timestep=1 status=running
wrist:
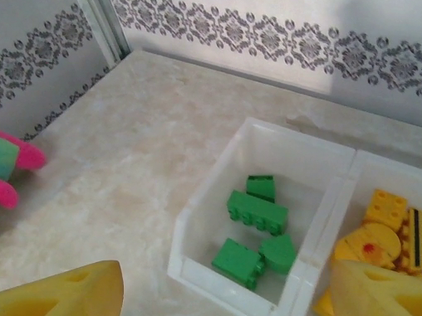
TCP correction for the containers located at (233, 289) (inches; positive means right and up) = (+0.3, -6.3)
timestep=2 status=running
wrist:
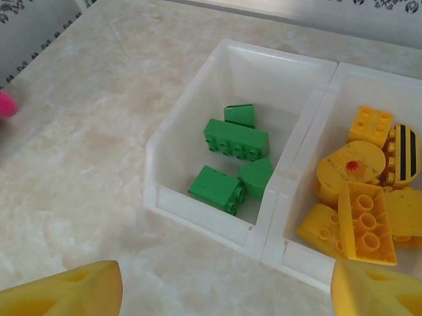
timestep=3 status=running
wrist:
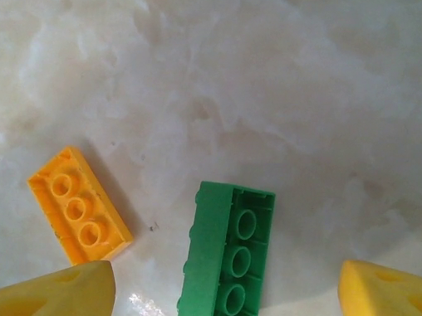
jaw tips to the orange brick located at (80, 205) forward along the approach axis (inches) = 3.1
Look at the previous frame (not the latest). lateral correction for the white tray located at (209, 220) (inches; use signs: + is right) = -0.5
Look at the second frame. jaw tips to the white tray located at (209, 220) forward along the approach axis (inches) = 6.1
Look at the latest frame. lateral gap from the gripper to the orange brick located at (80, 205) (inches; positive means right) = -3.1
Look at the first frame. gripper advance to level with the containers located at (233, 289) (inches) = 5.4
